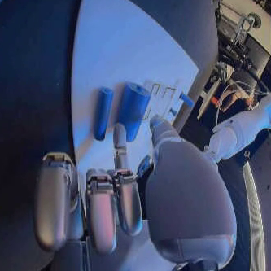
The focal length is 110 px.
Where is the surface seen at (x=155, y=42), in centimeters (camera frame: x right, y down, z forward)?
(2.5, -10.1, 12.9)

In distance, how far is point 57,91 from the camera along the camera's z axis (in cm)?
8.0

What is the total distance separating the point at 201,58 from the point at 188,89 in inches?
3.76

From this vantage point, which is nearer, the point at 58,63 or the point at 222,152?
the point at 58,63

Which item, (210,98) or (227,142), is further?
(210,98)

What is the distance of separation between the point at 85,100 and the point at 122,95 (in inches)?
2.00

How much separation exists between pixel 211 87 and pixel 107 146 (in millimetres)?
1711

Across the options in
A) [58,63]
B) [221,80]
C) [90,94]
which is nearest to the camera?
[58,63]

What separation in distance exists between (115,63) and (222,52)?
0.660 m

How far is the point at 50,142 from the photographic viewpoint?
9.5 cm

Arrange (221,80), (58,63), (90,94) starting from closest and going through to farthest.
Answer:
(58,63), (90,94), (221,80)

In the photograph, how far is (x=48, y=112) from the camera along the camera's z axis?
8.1 cm

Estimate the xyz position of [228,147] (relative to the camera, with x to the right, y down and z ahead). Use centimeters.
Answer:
(33.2, 2.3, 30.6)

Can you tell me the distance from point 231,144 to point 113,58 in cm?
42.3

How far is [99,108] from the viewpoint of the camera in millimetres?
112

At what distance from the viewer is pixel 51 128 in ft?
0.296

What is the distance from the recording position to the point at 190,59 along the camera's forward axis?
233mm

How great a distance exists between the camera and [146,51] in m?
0.127

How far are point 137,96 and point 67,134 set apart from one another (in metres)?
0.085

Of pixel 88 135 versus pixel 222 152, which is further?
pixel 222 152

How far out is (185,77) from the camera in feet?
0.881

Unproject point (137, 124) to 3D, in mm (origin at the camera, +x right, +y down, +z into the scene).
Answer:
(3, -11, 145)

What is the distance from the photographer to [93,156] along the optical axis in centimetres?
15.7
